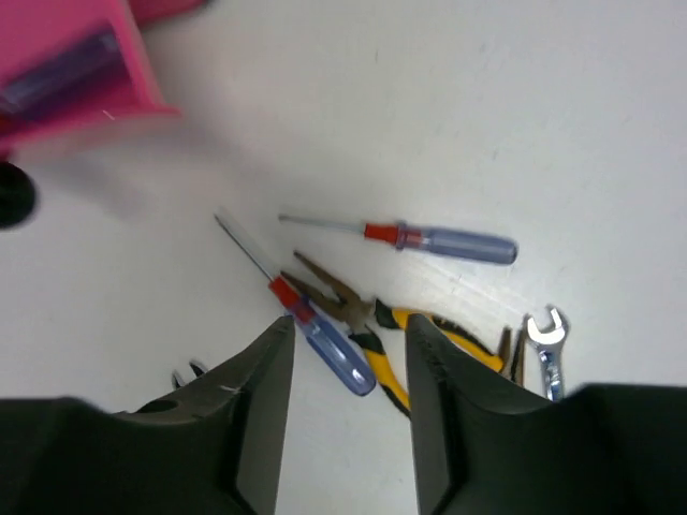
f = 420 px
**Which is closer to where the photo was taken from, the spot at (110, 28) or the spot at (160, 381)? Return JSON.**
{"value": "spot at (110, 28)"}

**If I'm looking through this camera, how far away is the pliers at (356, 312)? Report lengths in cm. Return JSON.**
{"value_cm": 30.1}

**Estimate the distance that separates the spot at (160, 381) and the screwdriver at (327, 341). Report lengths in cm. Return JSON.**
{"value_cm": 13.3}

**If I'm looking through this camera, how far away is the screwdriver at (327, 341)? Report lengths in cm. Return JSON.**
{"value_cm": 29.9}

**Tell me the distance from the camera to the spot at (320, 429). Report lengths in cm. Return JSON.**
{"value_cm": 31.2}

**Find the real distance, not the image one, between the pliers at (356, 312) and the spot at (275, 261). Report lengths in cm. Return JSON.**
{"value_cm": 7.0}

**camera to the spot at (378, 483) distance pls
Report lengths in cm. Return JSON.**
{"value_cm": 31.1}

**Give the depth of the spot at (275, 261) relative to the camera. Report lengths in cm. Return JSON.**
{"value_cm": 30.8}

